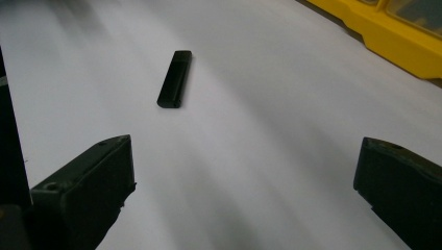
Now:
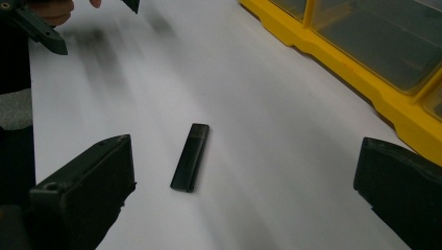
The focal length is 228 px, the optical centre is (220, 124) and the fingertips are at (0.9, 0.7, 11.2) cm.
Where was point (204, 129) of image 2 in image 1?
[187, 54]
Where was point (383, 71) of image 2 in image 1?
out of view
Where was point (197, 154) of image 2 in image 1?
[181, 74]
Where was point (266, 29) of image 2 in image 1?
out of view
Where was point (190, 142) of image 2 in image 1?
[174, 66]
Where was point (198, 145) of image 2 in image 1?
[182, 67]
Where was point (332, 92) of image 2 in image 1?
[305, 18]
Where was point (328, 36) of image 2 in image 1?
out of view
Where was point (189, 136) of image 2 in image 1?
[172, 62]
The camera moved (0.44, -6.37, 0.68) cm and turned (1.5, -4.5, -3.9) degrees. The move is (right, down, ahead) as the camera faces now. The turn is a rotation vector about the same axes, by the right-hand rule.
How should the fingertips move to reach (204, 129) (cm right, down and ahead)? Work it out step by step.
Match in image 1: (187, 54)
Lens distortion: small
Without the rotation = (187, 54) rotated by (-1.5, 4.5, 3.9) degrees = (210, 60)
Shift in y = 60 - 129 = -69 px
Pixels from centre = 60 - 124 = -64 px
Depth = (focal length * move down - pixels from centre * move ahead) / shift = (228 * (-6.37) - (-64) * 0.68) / (-69) = (-1452.36 - (-43.52)) / (-69) = -1408.84 / (-69) = 20.4 cm
Right of the camera = (x - centre x) * depth / focal length = (204 - 220) * 20.4 / 228 = -1.4 cm
Down from the camera = (y - centre y) * depth / focal length = (129 - 124) * 20.4 / 228 = 0.4 cm
Offset = (right, down, depth) - fingertips = (-1.4, 0.4, 20.4) - (0.9, 0.7, 11.2) = (-2.3, -0.3, 9.2) cm
If I closed now, would that point be between the fingertips? no
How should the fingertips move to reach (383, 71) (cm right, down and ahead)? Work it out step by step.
Match in image 1: out of view, so can't triangulate
Estimated depth ≈ 18.3 cm
Right of the camera ≈ 13.2 cm
Down from the camera ≈ -4.4 cm
Offset = (right, down, depth) - fingertips = (13.2, -4.4, 18.3) - (0.9, 0.7, 11.2) = (12.3, -5.1, 7.1) cm
If I closed now, would that point be between the fingertips? no
